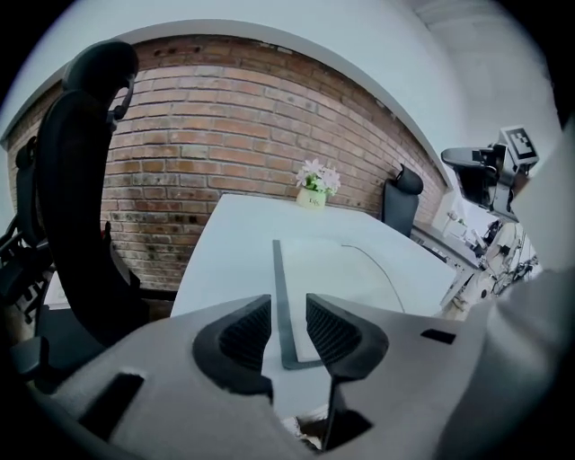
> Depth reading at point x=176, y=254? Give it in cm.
About 60.7cm
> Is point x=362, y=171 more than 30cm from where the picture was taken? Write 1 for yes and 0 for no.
1
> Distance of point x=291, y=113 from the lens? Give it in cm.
About 48.7cm
